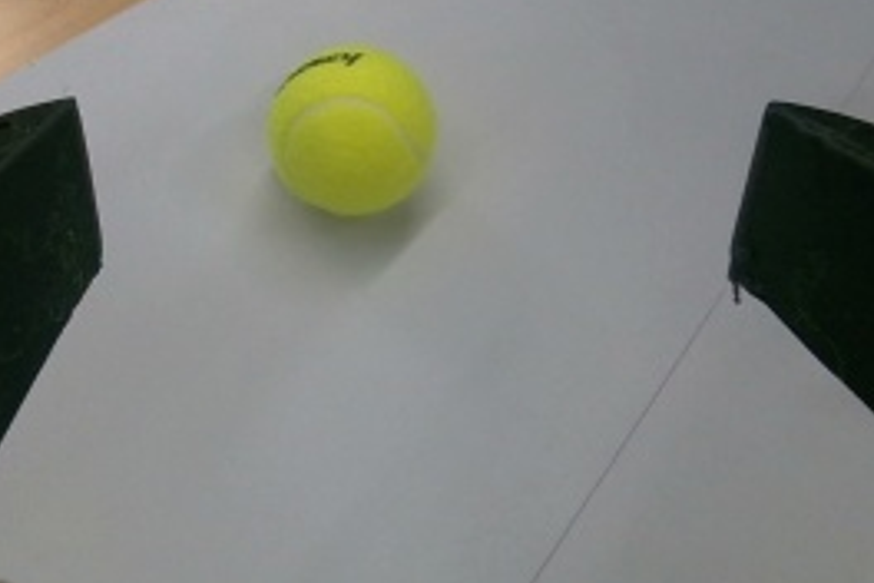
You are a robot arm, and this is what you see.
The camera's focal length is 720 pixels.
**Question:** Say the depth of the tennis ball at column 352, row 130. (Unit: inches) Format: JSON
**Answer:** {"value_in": 10.1}

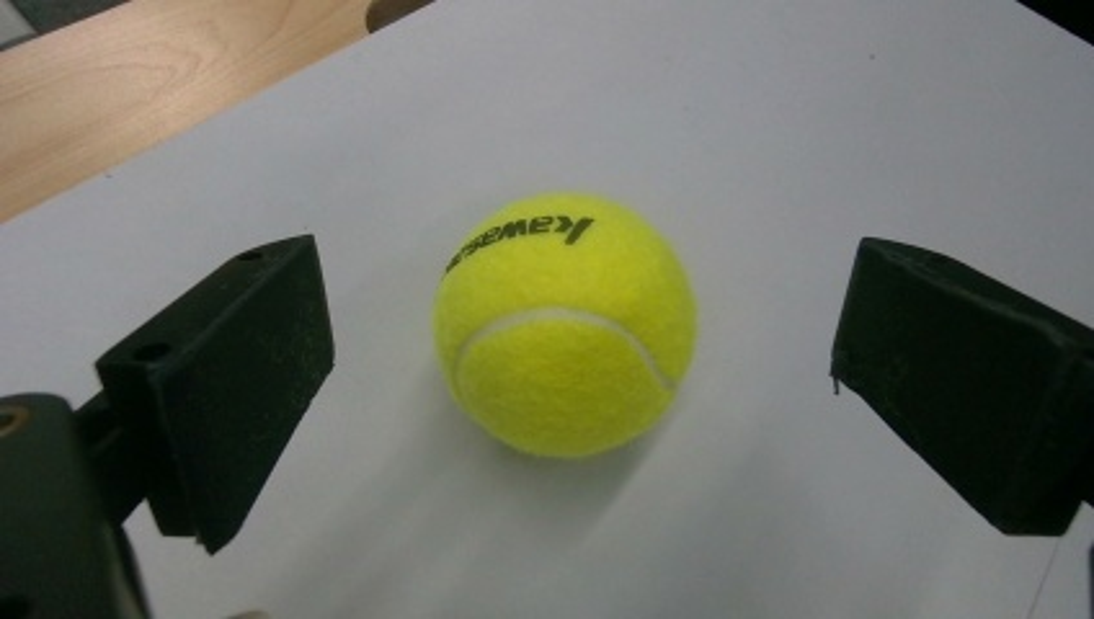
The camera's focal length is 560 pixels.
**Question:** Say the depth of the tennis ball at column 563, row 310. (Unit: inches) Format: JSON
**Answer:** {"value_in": 4.5}

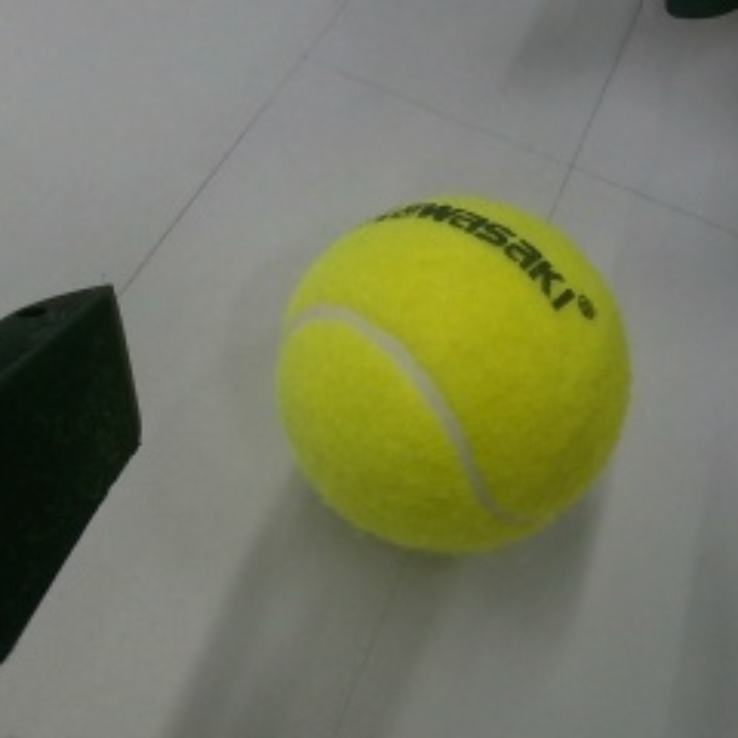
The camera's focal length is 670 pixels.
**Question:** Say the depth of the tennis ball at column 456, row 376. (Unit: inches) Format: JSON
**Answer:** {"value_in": 3.9}

